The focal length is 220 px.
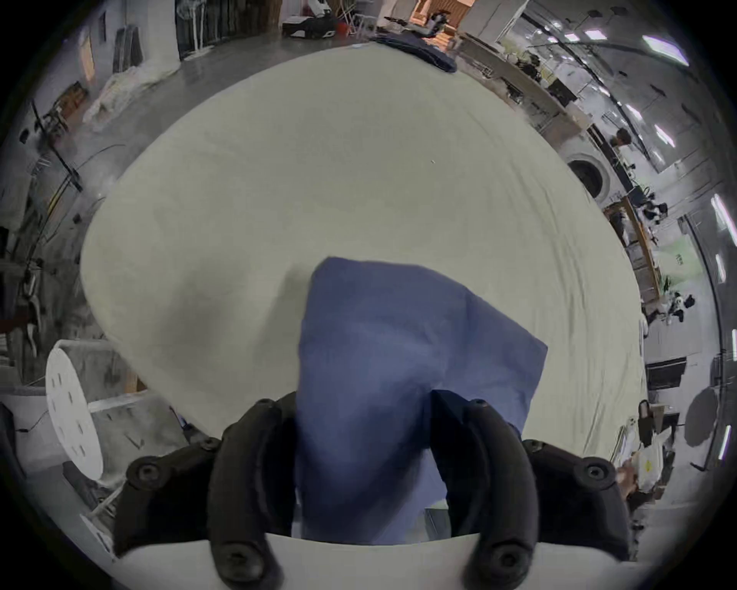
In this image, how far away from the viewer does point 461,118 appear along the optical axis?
0.32 m
